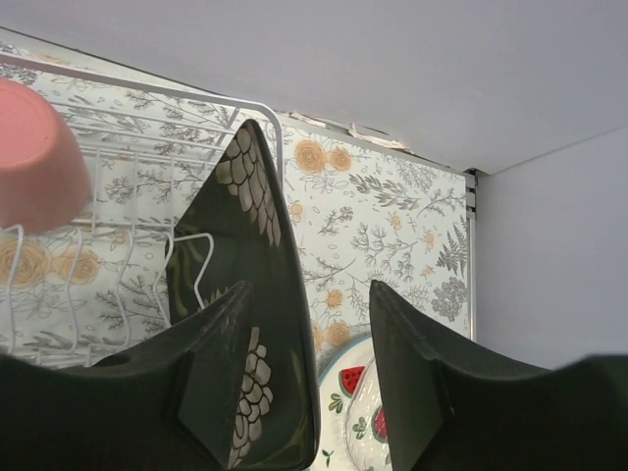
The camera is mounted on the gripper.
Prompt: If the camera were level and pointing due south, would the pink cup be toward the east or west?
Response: east

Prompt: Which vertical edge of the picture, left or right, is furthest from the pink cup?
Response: right

